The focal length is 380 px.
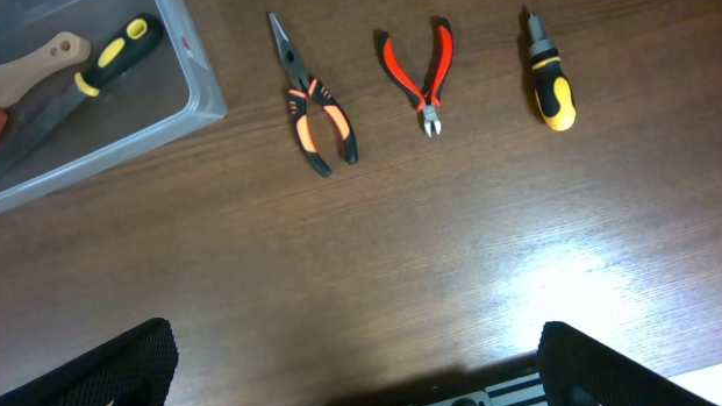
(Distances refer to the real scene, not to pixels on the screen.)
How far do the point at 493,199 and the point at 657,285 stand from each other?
199 mm

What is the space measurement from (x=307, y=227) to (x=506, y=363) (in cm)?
26.1

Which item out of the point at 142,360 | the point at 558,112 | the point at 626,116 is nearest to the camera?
the point at 142,360

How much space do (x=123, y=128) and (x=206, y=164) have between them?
0.09 m

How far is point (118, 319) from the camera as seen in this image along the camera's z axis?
40.8cm

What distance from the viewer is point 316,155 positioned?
1.229 feet

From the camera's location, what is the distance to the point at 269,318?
40.7 cm

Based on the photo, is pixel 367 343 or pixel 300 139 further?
pixel 367 343

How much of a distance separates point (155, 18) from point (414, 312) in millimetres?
399

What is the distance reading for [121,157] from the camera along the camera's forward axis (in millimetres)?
361

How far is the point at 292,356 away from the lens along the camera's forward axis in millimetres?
411

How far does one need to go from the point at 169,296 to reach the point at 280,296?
0.12 metres

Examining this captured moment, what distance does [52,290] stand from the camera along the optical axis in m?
0.41

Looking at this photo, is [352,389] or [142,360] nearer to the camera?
[142,360]

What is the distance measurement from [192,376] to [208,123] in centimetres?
27.7

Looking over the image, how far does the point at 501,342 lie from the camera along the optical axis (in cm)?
40.8

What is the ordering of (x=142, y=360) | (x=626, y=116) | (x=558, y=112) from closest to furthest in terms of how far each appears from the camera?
(x=142, y=360) → (x=558, y=112) → (x=626, y=116)

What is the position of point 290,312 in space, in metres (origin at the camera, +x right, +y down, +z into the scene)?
(-0.077, 0.118, 0.406)

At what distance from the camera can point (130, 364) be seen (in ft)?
0.25

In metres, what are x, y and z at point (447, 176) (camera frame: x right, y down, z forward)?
(0.088, -0.028, 0.390)

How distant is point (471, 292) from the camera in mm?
402

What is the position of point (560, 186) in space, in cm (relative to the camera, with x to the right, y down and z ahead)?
(20.6, -1.7, 39.1)
